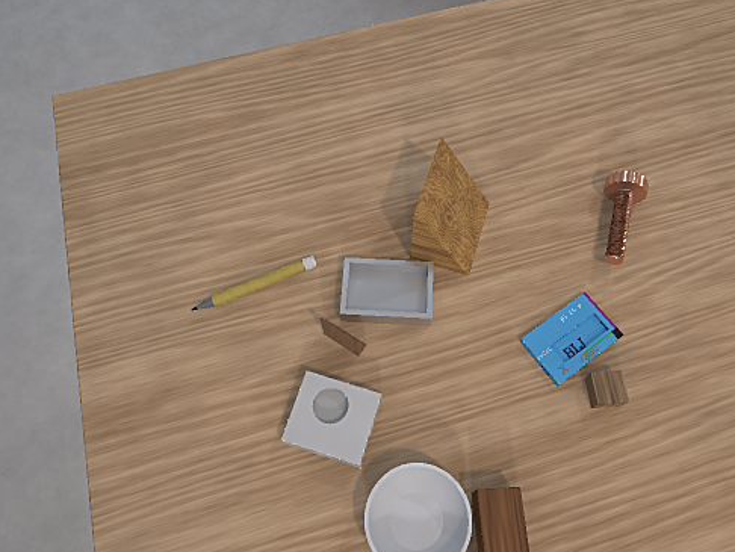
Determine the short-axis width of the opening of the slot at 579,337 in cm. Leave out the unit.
2.2

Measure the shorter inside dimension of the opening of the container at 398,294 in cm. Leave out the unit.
5.4

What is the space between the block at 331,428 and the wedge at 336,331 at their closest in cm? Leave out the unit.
3.5

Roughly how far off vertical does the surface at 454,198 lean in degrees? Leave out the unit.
33

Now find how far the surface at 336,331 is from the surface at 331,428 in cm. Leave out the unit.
9.4

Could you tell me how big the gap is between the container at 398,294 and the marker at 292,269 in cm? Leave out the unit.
3.2

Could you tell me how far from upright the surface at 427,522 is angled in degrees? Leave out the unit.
90

